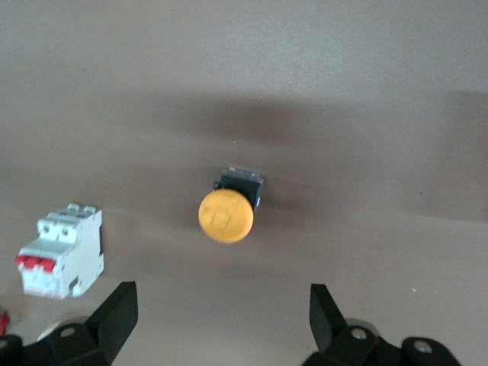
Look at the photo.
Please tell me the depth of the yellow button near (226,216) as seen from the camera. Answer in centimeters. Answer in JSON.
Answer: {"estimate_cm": 20.4}
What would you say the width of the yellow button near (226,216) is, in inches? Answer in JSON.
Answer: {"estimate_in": 1.5}
